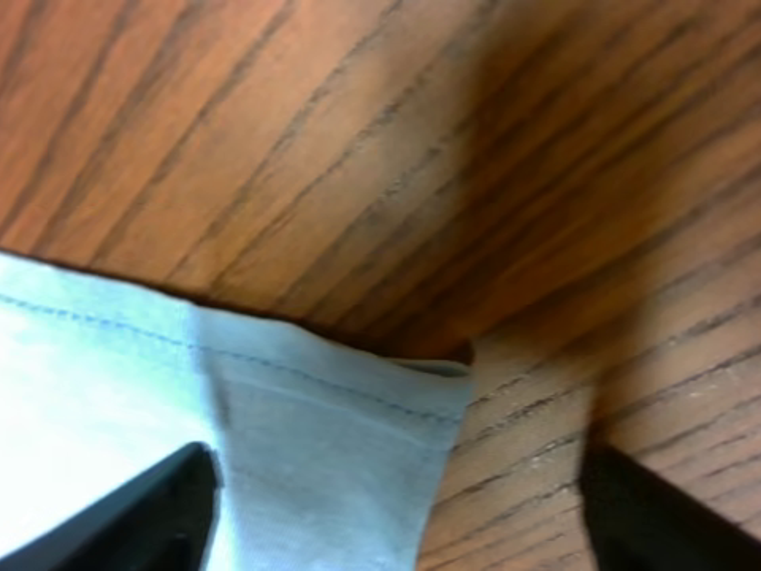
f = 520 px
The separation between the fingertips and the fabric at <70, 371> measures 72 millimetres.
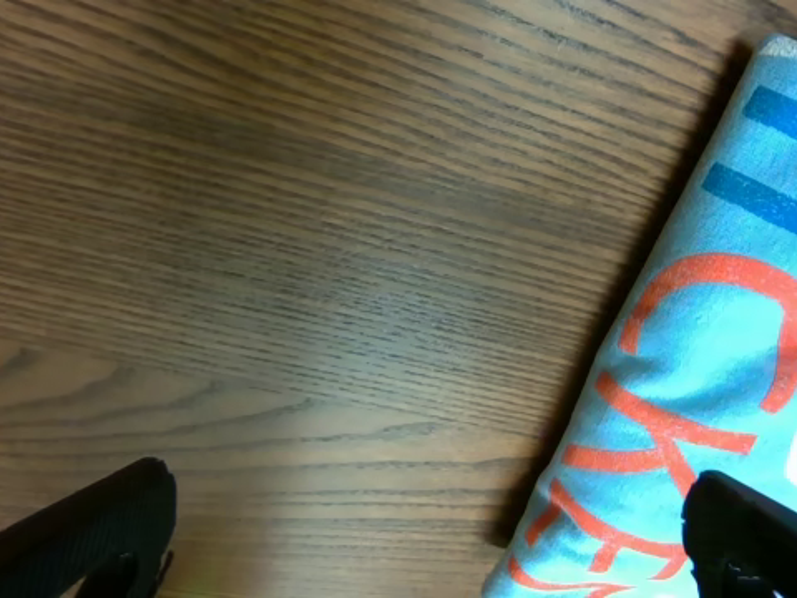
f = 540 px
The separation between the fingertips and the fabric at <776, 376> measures 135 millimetres.
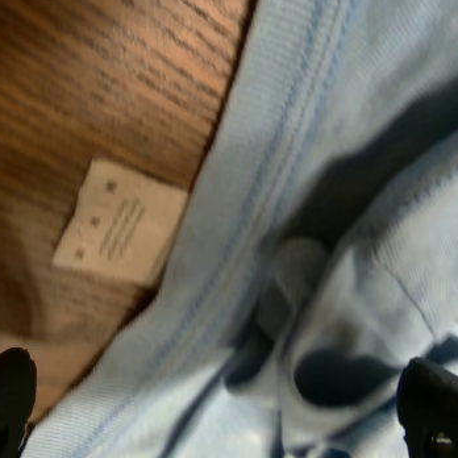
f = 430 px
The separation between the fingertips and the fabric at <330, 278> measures 33 millimetres.
